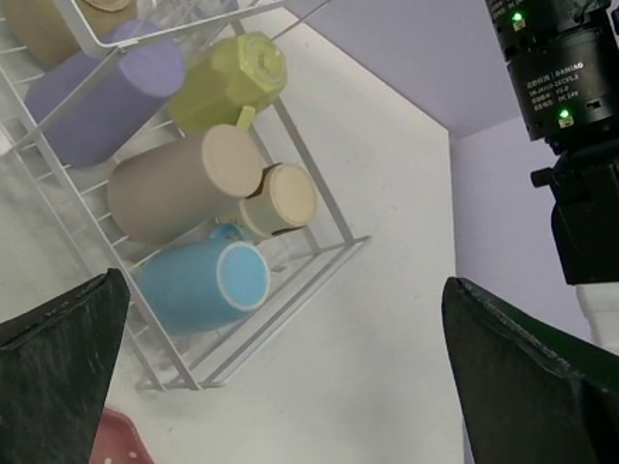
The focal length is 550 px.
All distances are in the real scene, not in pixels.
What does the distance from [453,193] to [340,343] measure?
486 mm

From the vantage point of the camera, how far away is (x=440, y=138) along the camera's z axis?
107.1 cm

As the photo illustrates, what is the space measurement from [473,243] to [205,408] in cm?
65.1

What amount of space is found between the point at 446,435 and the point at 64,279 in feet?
2.092

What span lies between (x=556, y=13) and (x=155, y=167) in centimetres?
31.1

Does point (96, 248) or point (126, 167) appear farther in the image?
point (96, 248)

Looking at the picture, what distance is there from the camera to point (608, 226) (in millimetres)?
300

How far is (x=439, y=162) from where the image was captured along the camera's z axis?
1.045 metres

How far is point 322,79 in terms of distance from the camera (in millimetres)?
836

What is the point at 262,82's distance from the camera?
0.505 m

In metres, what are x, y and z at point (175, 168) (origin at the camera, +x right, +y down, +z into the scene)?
(-0.106, -0.050, 0.434)

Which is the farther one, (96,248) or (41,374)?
(96,248)

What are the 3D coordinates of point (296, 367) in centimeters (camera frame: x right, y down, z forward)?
(-1.5, 16.4, 67.2)

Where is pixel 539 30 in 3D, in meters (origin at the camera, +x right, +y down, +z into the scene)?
(0.122, -0.107, 0.289)

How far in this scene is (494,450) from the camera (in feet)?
0.363

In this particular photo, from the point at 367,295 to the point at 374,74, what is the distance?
1.290 ft

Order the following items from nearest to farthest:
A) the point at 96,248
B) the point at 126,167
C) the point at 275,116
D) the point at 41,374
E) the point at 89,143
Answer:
the point at 41,374 → the point at 89,143 → the point at 126,167 → the point at 96,248 → the point at 275,116

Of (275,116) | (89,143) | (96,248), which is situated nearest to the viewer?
(89,143)

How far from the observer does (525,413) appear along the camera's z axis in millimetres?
95

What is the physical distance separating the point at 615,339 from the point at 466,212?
755 mm

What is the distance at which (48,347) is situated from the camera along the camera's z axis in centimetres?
10.6

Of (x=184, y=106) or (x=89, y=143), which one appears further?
(x=184, y=106)

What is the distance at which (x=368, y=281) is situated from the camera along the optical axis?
0.810m
